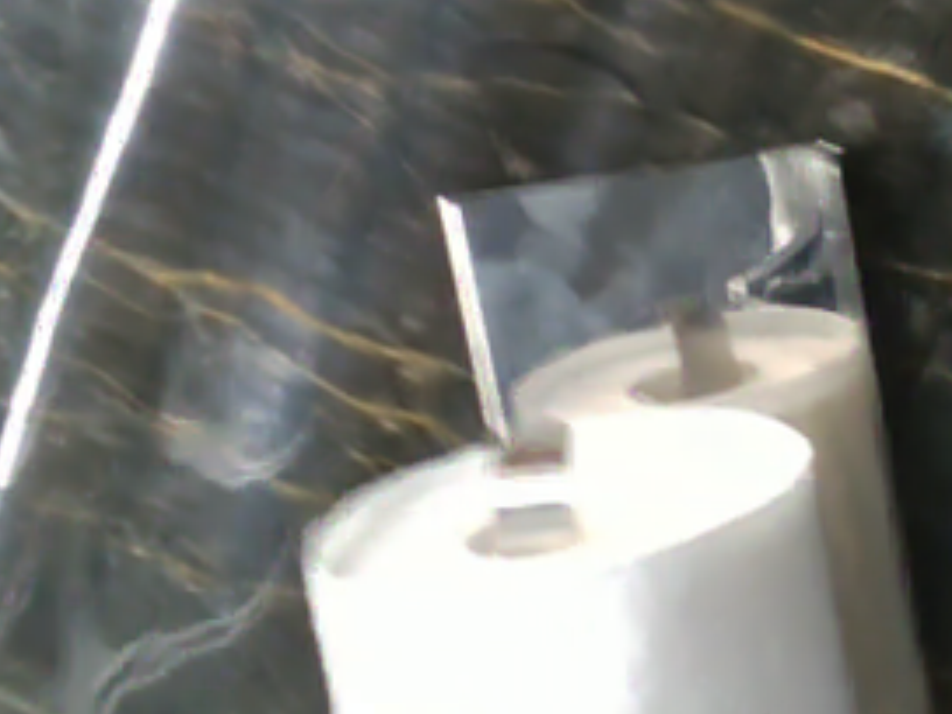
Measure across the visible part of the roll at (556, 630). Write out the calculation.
True size ≈ 9.6 cm
Endpoints: (326, 672), (828, 581)
Size in pixels = √((828 − 326)² + (672 − 581)²) = 510 px
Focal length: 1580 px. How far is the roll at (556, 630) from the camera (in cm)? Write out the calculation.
Distance = focal length × true size ÷ size in pixels = 1580 × 9.6 ÷ 510 = 29.7 cm
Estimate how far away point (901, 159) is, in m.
0.344
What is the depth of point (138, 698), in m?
0.454
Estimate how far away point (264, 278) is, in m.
0.406
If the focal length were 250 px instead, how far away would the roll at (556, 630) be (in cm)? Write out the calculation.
Distance = focal length × true size ÷ size in pixels = 250 × 9.6 ÷ 510 = 4.7 cm
